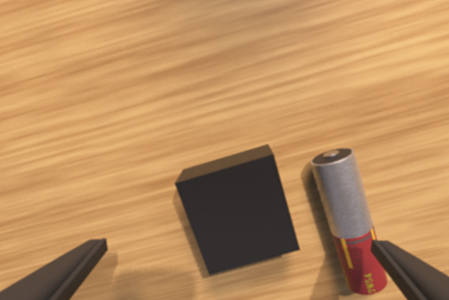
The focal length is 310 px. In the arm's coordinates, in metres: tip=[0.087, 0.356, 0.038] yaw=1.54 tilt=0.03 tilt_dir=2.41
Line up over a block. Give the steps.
Block: pixel (237, 209)
Where the gripper would land: (239, 231)
Error right in the picture ≈ 0.000 m
Error up in the picture ≈ 0.010 m
Picture right, in the arm's axes = (cos(yaw), sin(yaw)) = (cos(1.54), sin(1.54)) = (0.031, 1.000)
Picture up, in the arm's axes = (-sin(yaw), cos(yaw)) = (-1.000, 0.031)
Move = error right * picture right + error up * picture up = 0.000 * (0.031, 1.000) + 0.010 * (-1.000, 0.031) = (-0.010, 0.000) m
Goal = tip + move = (0.087, 0.356) + (-0.010, 0.000) = (0.077, 0.356) m
Distance to move = sqrt((-0.010)^2 + 0.000^2) = 0.010 m
Already lined up (within 0.02 m)? 0.010 < 0.02, so yes
